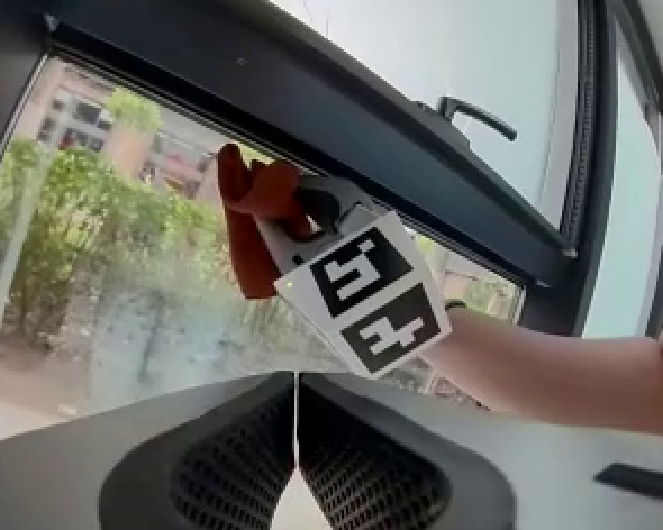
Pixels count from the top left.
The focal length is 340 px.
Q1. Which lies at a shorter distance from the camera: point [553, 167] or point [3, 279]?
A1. point [3, 279]

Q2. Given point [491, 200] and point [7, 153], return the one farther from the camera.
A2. point [491, 200]

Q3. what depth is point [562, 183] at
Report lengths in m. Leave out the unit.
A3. 0.666

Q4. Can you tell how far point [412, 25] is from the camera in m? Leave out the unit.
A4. 0.409

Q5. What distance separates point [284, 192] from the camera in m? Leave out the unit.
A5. 0.279

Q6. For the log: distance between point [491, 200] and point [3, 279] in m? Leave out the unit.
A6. 0.614

